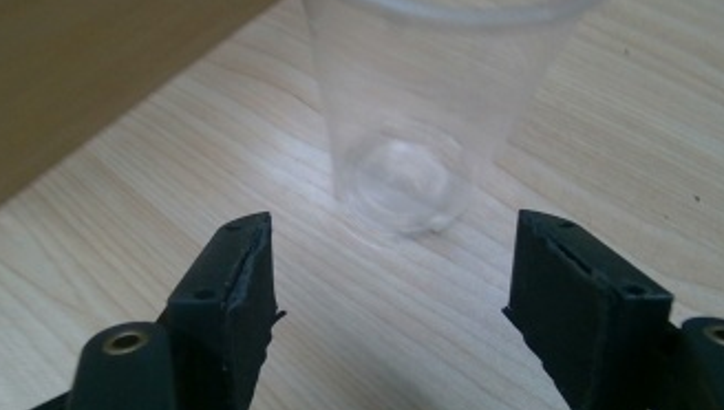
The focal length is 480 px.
From where the picture was taken, pixel (208, 89) is about 0.194 m away.
Of pixel (142, 177) and pixel (84, 325), the shallower in depth is pixel (84, 325).
The camera sees pixel (270, 393) at a depth of 0.134 m.
The segment joining pixel (506, 225) and pixel (208, 89) has a length of 0.127 m.
Pixel (142, 177) and pixel (206, 391) are 0.121 m apart.
